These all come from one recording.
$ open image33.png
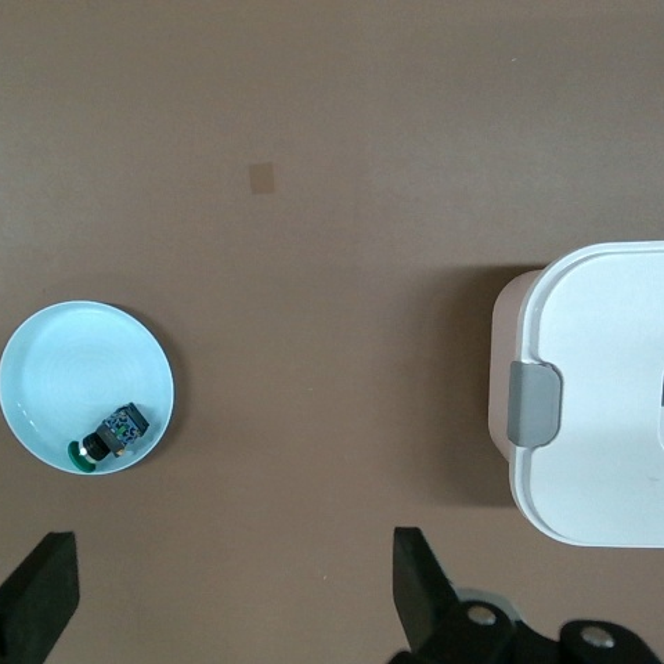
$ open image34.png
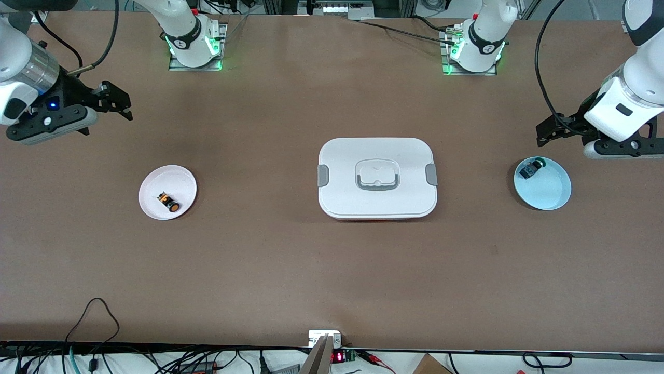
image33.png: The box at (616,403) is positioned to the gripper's right.
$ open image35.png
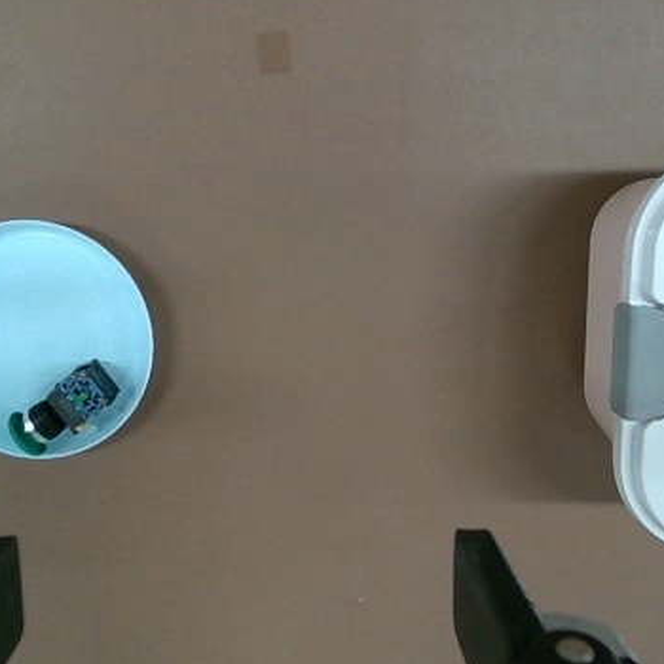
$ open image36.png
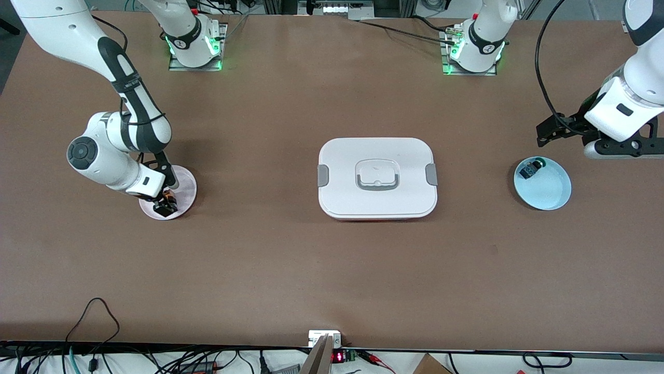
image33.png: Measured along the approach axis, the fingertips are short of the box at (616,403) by 23.6 cm.
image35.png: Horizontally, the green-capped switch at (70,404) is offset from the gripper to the left.
